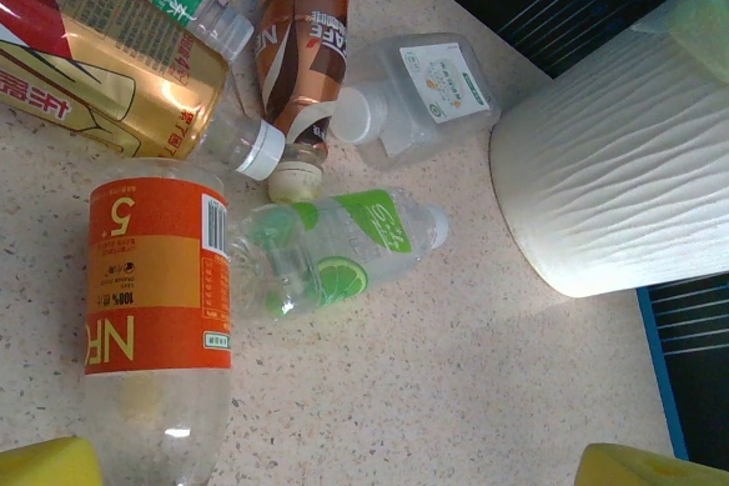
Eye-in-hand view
> If objects are stored in an array ordered by image column, with index 0 at the left, which gets index 0: the green-labelled bottle at [337, 250] or the orange-labelled bottle at [157, 351]?
the orange-labelled bottle
> If the green-labelled bottle at [337, 250] drifted to the right in the image, would it gain clearance from the orange-labelled bottle at [157, 351]?
yes
> Rotating the picture 90 degrees counterclockwise, which would sit farther right, the green-labelled bottle at [337, 250] or the orange-labelled bottle at [157, 351]?
the orange-labelled bottle
